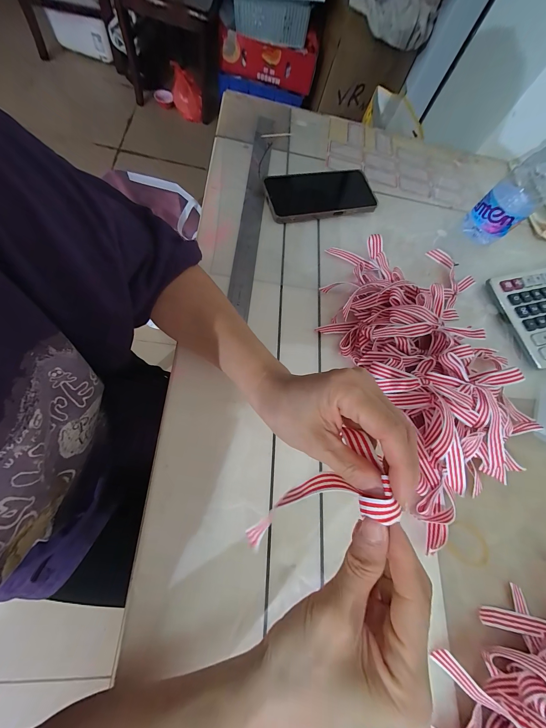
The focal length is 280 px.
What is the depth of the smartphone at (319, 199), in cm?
40.5
